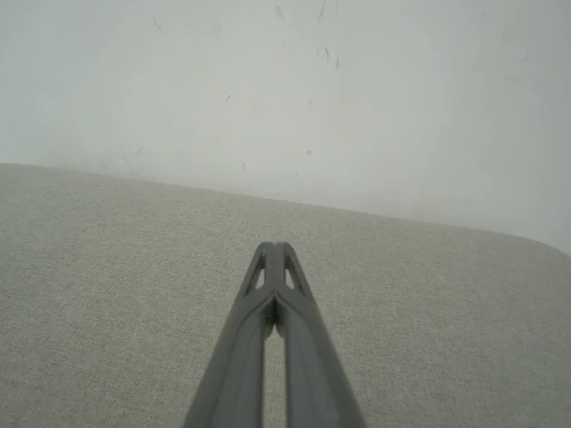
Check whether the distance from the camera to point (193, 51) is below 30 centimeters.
nope
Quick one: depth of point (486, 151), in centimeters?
50.5 centimeters, roughly.
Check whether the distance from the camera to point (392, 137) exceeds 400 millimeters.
yep
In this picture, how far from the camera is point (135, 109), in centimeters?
Point (135, 109) sits about 56.2 centimeters away.
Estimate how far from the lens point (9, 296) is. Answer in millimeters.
Estimated at 253 millimeters.
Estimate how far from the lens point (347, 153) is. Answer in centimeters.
Approximately 54.7 centimeters.
